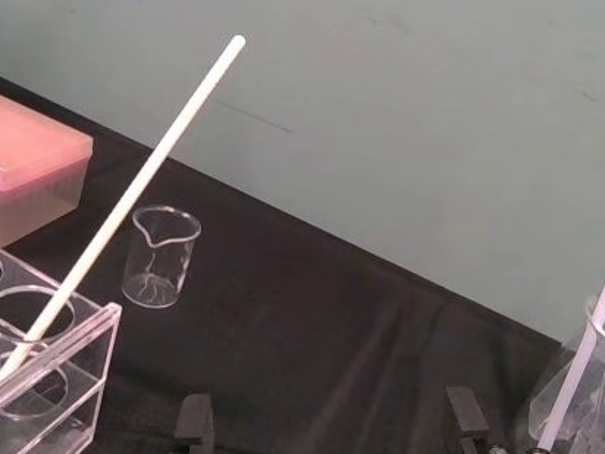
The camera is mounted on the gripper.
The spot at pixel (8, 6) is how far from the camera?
around 33.3in
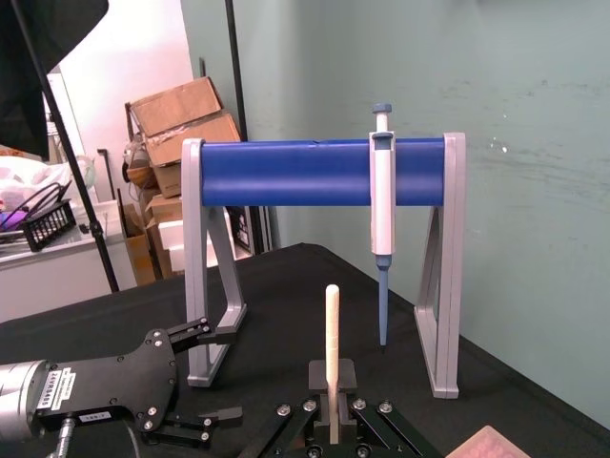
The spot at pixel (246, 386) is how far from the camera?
around 17.3in
